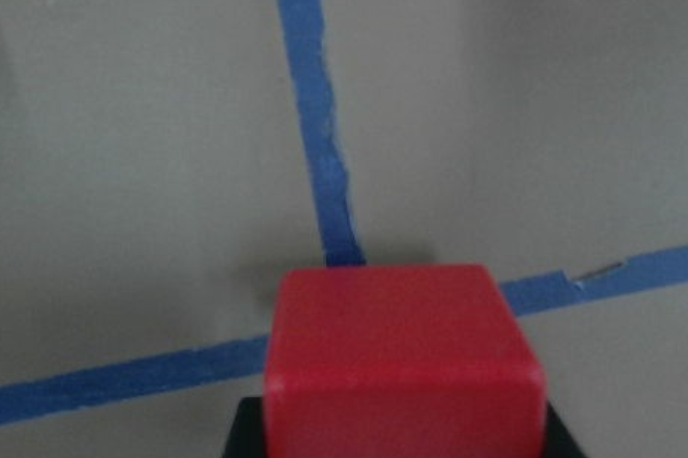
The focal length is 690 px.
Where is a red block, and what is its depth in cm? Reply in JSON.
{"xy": [404, 377], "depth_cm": 11.9}
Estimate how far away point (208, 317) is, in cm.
17.3
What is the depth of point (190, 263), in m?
0.17
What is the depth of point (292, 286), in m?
0.15
